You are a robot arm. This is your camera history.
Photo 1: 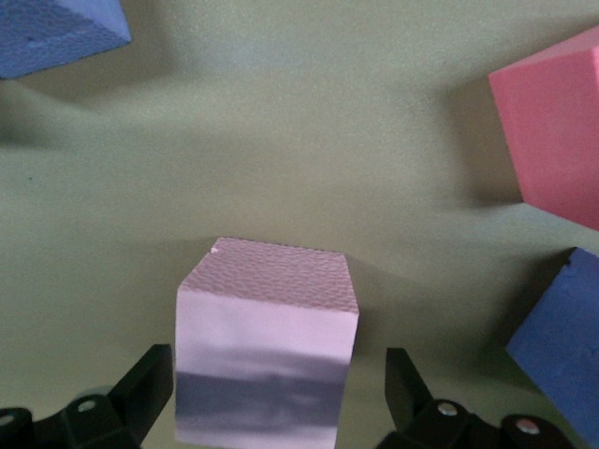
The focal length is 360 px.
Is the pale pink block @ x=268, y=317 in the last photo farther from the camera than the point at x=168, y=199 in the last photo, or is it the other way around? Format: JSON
{"value": "point at x=168, y=199 in the last photo"}
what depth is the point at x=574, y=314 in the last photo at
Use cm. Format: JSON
{"value_cm": 15.6}
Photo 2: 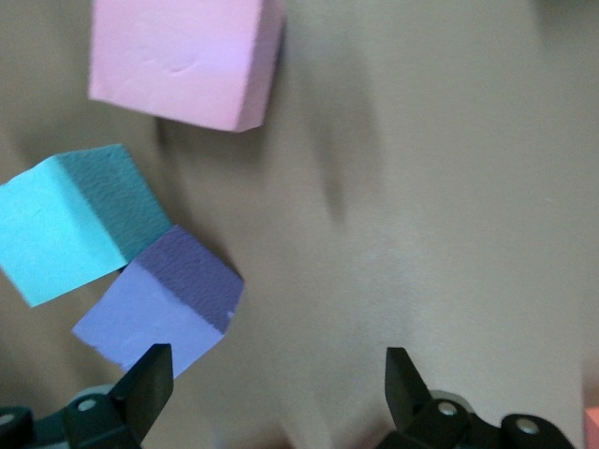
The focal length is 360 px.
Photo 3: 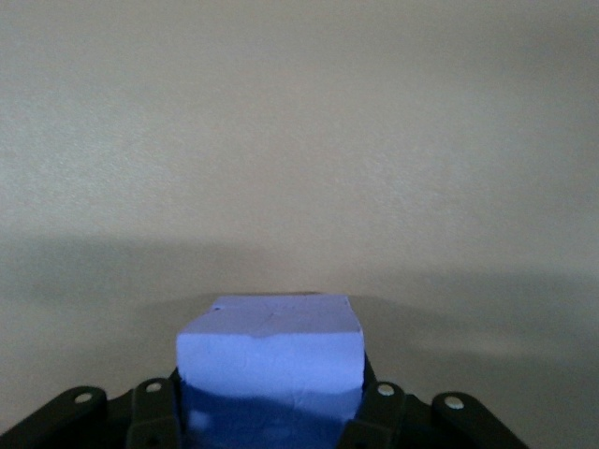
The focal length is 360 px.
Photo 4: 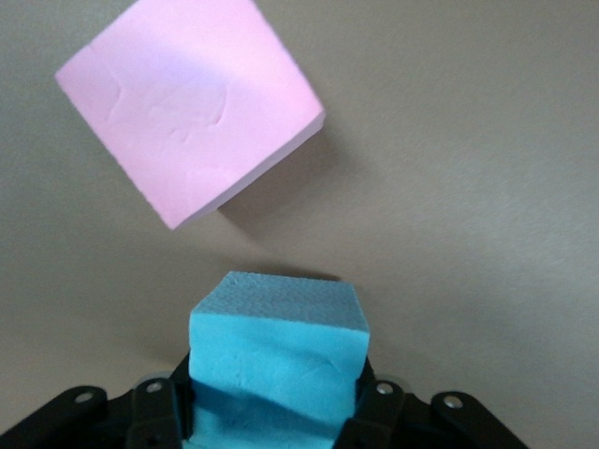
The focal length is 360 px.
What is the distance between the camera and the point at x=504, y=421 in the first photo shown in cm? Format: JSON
{"value_cm": 9.8}
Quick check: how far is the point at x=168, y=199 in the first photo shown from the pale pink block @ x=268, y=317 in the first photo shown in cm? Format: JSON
{"value_cm": 8.4}
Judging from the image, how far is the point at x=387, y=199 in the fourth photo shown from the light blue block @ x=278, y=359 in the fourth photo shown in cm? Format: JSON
{"value_cm": 9.5}
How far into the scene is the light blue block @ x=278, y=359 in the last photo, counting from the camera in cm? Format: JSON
{"value_cm": 11.8}
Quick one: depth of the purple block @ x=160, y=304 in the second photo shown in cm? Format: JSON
{"value_cm": 18.3}
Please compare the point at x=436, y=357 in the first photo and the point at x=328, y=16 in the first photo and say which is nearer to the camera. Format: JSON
{"value": "point at x=328, y=16 in the first photo"}
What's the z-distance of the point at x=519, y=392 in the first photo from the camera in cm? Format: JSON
{"value_cm": 19.2}
